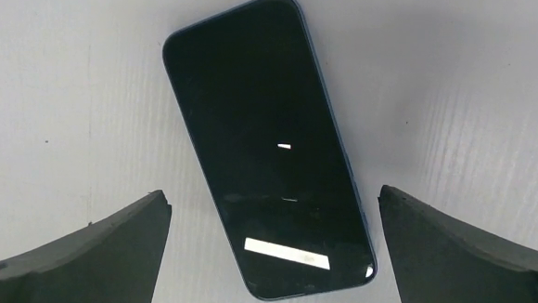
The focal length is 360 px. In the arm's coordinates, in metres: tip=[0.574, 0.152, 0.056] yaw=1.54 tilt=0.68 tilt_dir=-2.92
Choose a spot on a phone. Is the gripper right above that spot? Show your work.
Phone: pixel (262, 143)
Where the gripper would land: (286, 175)
Gap right in the picture: about -0.011 m
Gap up in the picture: about 0.015 m
Picture right, in the arm's axes = (cos(yaw), sin(yaw)) = (cos(1.54), sin(1.54)) = (0.031, 1.000)
Picture up, in the arm's axes = (-sin(yaw), cos(yaw)) = (-1.000, 0.031)
Move = gap right * picture right + gap up * picture up = -0.011 * (0.031, 1.000) + 0.015 * (-1.000, 0.031) = (-0.015, -0.011) m
Target = tip + move = (0.574, 0.152) + (-0.015, -0.011) = (0.559, 0.141) m
Length of the move = sqrt((-0.015)^2 + (-0.011)^2) = 0.019 m
Lined up (within 0.02 m)? 0.019 < 0.02, so yes
